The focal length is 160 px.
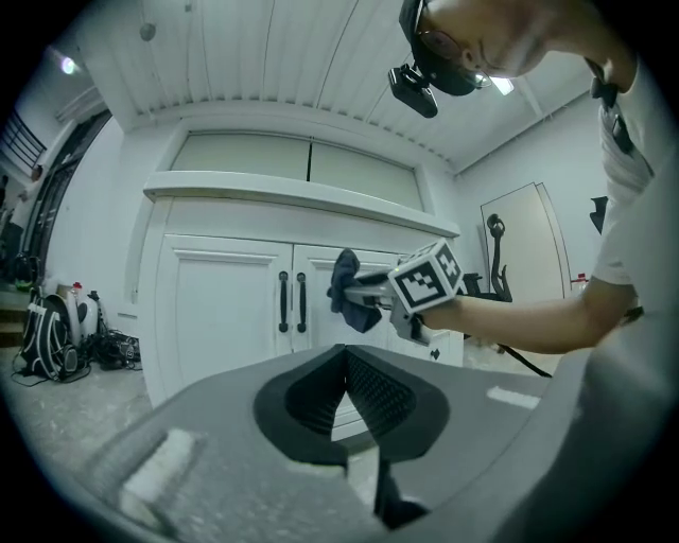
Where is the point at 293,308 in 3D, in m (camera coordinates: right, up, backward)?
(-0.096, -0.082, -0.310)

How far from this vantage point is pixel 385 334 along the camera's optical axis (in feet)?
1.259

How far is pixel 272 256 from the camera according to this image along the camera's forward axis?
1.026 ft

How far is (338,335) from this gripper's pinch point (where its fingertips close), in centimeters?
25.0

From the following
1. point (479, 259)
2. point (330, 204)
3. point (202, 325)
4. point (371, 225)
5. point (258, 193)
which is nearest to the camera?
point (202, 325)

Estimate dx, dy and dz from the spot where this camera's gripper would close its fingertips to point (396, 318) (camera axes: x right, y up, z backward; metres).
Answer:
(0.076, -0.025, -0.121)

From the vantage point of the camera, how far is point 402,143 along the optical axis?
206.4 centimetres

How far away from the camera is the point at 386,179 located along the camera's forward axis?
209.9 centimetres

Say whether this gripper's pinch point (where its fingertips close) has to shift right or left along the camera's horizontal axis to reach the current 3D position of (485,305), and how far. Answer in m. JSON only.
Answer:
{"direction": "right", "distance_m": 0.199}

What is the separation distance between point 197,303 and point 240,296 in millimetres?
86

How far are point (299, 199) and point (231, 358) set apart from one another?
13.97 inches

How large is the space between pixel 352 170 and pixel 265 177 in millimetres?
1977

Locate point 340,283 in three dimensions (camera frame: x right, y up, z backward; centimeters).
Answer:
(-0.2, -3.0, -29.8)

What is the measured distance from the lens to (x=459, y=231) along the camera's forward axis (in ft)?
1.821

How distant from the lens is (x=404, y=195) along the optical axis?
2164mm

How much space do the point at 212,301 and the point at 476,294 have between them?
177.6 cm

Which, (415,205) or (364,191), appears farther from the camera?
(415,205)

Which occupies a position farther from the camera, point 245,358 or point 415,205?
point 415,205

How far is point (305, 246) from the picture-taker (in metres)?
0.342

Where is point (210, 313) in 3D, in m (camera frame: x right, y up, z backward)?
(-0.247, -0.087, -0.248)

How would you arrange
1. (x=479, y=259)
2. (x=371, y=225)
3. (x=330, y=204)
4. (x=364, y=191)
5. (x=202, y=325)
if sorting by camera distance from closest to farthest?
(x=202, y=325) → (x=330, y=204) → (x=371, y=225) → (x=364, y=191) → (x=479, y=259)

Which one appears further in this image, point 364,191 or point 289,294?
point 364,191

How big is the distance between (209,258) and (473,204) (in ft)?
11.170

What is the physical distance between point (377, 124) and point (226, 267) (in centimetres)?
272.7

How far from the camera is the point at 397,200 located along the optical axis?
2.080 meters

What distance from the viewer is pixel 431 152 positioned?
225.8 centimetres

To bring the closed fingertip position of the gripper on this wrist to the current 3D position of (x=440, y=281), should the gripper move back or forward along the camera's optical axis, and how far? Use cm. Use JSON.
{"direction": "forward", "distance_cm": 6.6}
